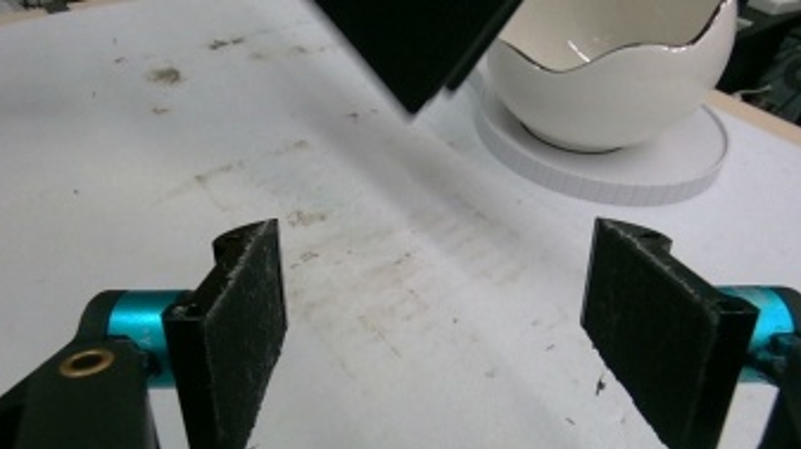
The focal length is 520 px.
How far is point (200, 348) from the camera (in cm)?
7.6
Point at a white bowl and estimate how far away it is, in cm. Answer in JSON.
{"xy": [607, 65], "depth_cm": 25.6}
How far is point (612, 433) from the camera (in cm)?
20.3
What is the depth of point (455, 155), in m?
0.34
